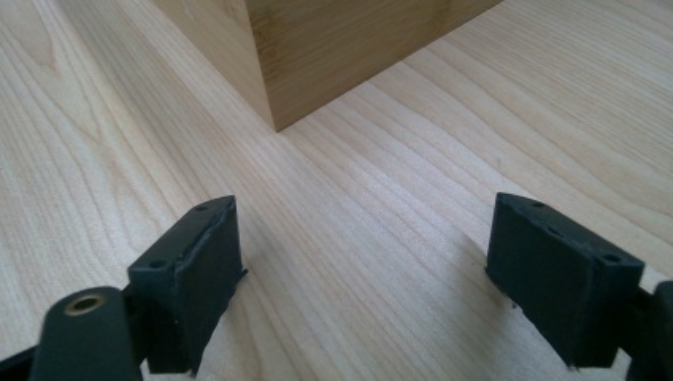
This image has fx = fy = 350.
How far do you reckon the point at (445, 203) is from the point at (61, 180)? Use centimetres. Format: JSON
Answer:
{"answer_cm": 13.0}
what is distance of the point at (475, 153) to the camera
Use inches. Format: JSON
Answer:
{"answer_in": 4.8}
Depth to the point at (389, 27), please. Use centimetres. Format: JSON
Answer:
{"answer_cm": 12.6}
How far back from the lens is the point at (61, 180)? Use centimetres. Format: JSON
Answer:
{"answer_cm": 11.7}
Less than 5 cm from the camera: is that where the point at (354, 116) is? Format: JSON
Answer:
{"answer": false}
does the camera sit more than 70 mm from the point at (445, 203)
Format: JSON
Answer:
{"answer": true}
